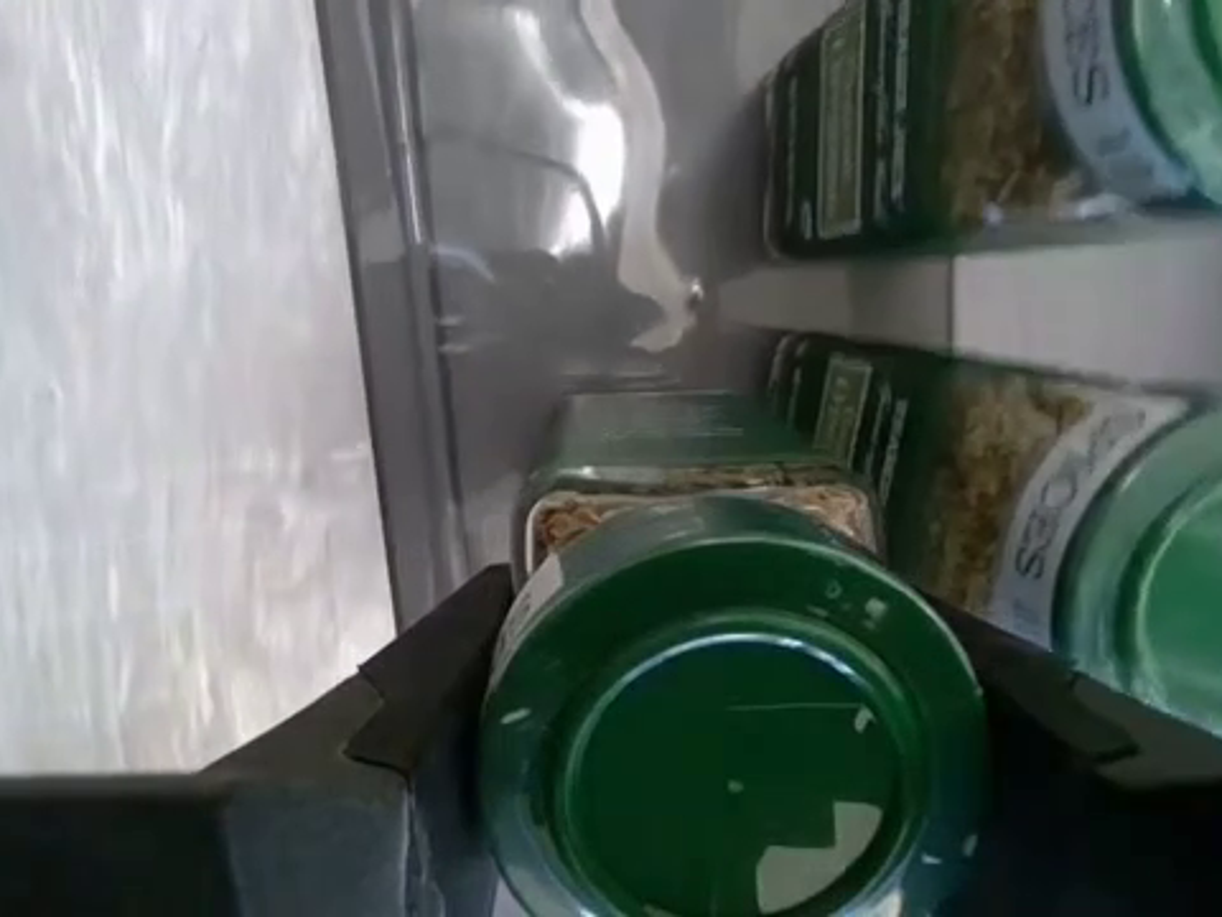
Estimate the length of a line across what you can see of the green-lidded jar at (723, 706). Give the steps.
Physical span ≈ 4.4 cm
Edge pixels: (484, 706), (981, 706)
Apparent span = 981 - 484 = 497 px
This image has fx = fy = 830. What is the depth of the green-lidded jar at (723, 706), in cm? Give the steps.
Depth = focal length · physical span / apparent span = 830 · 4.4 / 497 = 7.3 cm
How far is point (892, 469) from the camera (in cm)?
13.6
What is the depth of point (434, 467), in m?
0.188
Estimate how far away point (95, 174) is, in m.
0.167
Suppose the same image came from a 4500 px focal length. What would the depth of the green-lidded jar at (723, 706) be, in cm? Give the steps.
Depth = focal length · physical span / apparent span = 4500 · 4.4 / 497 = 39.8 cm
